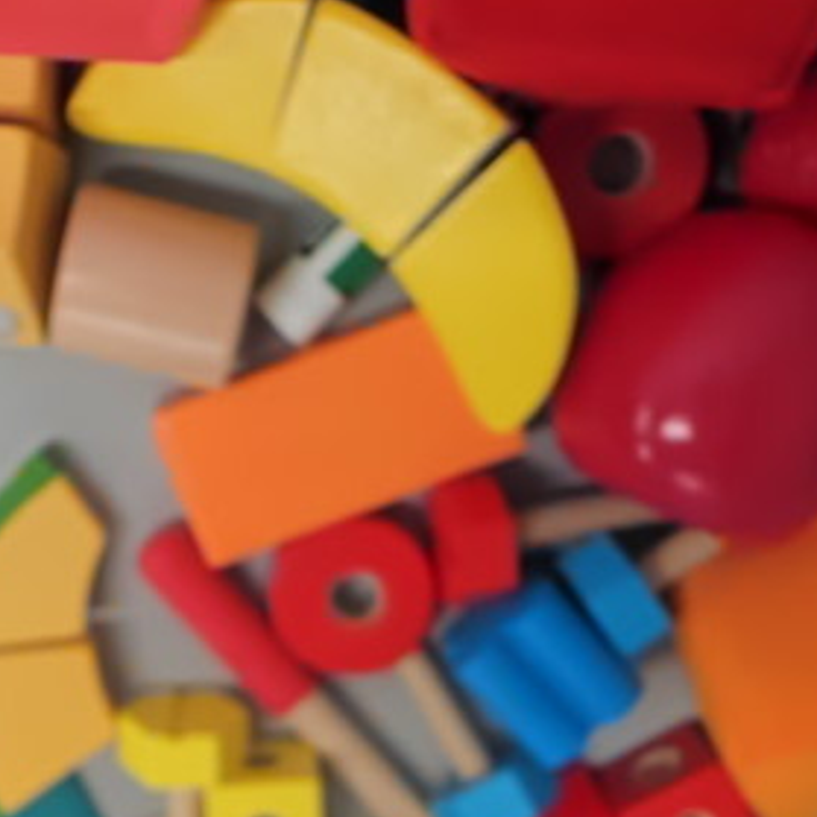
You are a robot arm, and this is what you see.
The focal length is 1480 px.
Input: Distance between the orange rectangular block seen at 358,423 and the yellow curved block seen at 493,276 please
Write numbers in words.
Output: two inches
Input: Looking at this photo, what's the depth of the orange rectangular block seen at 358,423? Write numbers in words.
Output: fifteen inches
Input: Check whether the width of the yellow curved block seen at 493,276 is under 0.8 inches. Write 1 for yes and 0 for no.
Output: 0
